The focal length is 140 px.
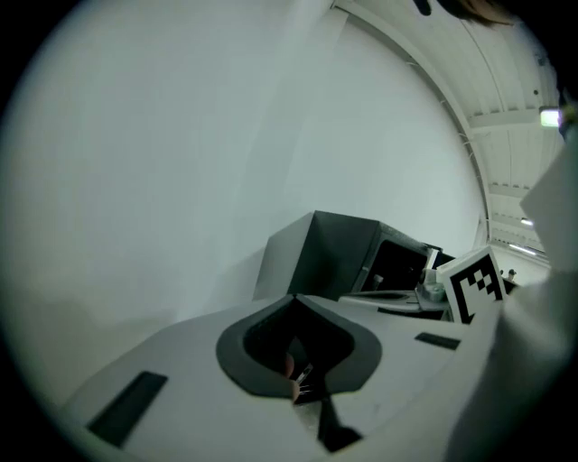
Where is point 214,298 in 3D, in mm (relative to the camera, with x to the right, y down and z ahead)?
(-323, 289, 495)

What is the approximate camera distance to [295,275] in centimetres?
61.7

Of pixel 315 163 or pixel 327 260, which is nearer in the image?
pixel 327 260

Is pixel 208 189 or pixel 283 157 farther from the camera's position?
pixel 283 157

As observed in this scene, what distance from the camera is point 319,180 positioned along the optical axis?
0.58m

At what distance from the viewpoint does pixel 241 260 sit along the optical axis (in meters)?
0.50

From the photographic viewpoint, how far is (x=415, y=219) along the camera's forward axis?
2.633ft

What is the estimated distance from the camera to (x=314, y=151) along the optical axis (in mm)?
544

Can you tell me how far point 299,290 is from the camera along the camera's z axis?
54.5cm

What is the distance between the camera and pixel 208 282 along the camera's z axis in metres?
0.47

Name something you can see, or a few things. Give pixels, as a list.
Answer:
- panelled ceiling [515,91]

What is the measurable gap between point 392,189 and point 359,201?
26.9 cm

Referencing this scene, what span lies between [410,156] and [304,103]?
2.573 ft

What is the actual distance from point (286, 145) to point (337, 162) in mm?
260

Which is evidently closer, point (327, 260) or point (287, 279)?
point (327, 260)

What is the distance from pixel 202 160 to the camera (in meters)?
0.34

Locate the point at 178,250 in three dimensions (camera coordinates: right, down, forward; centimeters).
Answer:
(-38.9, 7.1, 39.0)

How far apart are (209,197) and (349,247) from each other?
1.452ft
